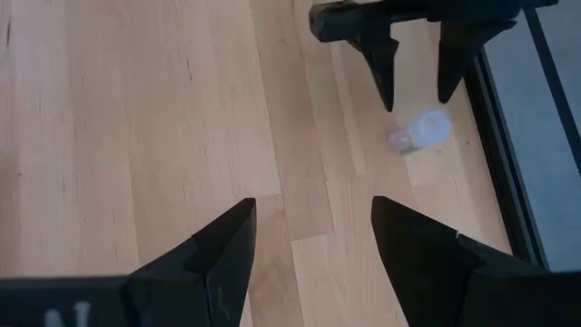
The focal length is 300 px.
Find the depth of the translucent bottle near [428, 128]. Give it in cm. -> Depth: 28.2 centimeters.
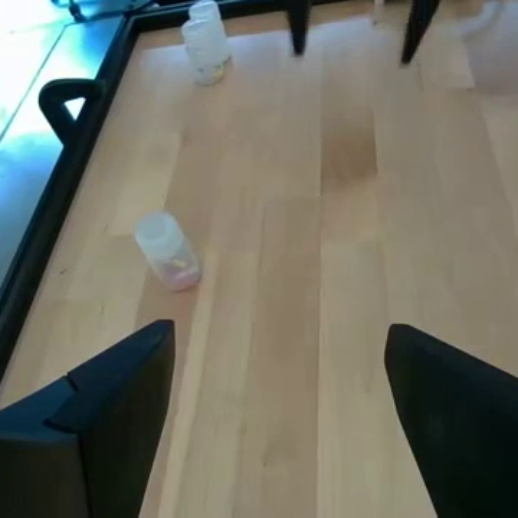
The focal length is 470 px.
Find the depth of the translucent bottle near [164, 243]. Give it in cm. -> Depth: 32.8 centimeters.
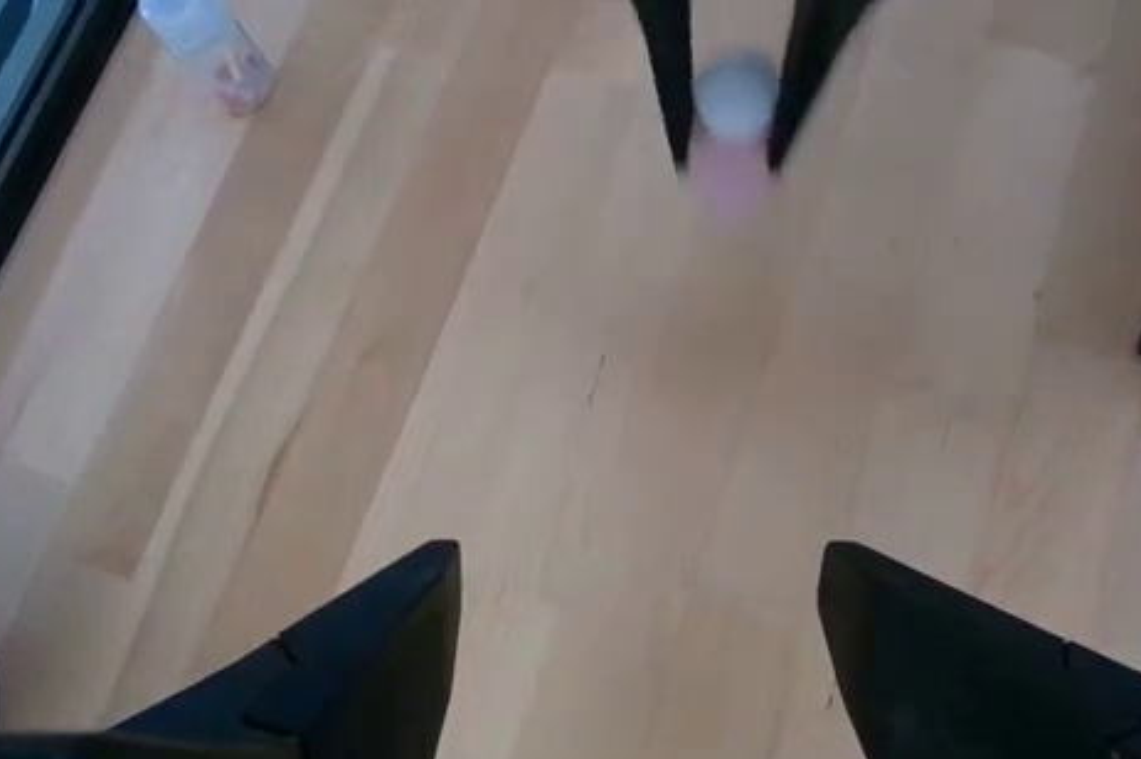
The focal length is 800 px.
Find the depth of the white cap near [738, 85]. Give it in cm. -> Depth: 23.4 centimeters.
